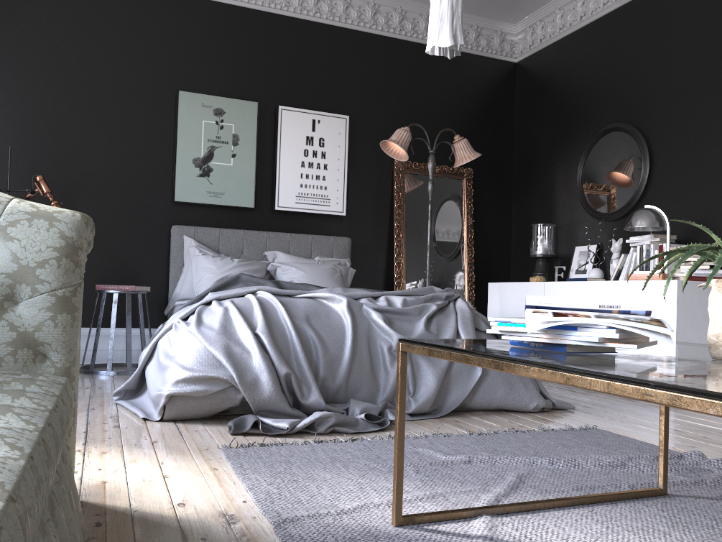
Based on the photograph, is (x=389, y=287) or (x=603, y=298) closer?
(x=603, y=298)

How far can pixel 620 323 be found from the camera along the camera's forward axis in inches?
57.0

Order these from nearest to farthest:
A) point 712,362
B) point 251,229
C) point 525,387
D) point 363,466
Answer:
point 712,362 < point 363,466 < point 525,387 < point 251,229

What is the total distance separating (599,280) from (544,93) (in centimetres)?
263

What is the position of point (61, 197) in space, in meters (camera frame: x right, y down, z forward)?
(-2.67, -0.66, 5.71)

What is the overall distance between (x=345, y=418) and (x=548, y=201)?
14.9 ft

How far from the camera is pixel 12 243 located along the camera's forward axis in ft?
6.34

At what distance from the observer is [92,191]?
5.80 m

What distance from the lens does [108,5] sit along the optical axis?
5.90 metres

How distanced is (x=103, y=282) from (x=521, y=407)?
12.9 ft

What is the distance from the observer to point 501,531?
187 centimetres

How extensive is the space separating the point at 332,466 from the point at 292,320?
1.26 m

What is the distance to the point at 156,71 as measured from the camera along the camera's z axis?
6.05m

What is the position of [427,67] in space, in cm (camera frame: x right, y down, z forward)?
(74, -226, 714)

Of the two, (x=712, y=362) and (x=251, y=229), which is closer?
(x=712, y=362)

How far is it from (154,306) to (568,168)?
4385 millimetres

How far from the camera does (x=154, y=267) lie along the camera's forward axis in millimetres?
5992

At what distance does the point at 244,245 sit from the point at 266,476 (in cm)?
399

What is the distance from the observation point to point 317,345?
11.8 ft

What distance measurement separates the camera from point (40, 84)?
5.67m

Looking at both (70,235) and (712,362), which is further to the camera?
(70,235)

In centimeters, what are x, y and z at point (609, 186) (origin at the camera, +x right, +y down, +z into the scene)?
(236, -80, 605)

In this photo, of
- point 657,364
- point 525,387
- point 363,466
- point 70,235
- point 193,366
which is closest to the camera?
point 657,364
